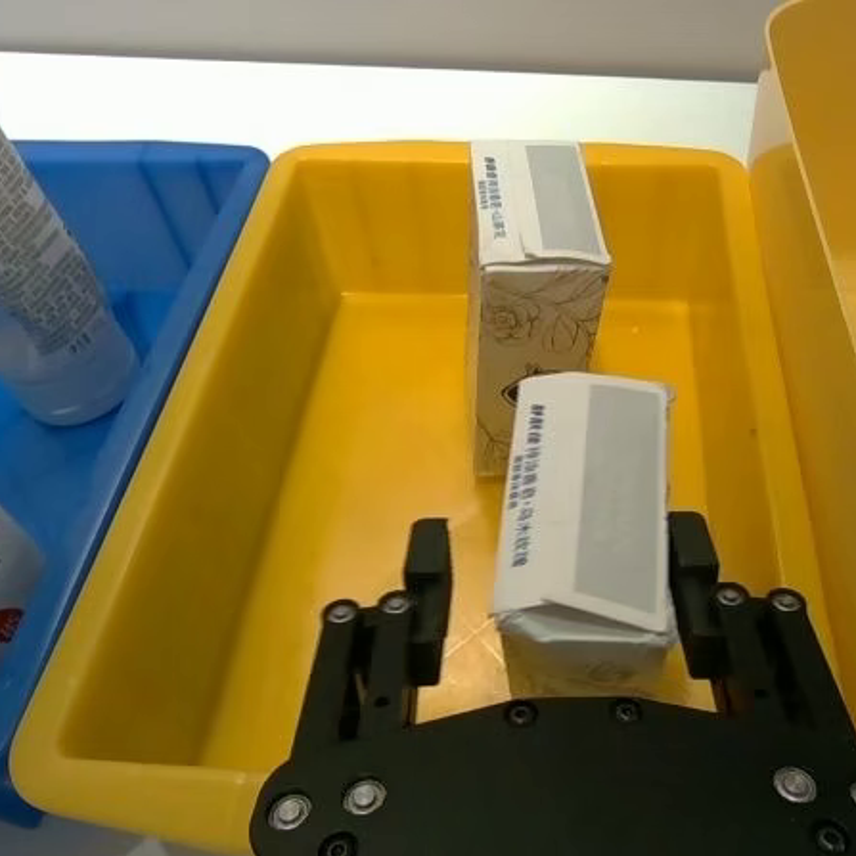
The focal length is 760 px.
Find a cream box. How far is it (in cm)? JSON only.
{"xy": [581, 477], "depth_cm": 14.5}
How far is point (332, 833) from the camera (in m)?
0.104
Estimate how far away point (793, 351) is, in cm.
21.2
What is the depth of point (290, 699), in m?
0.236
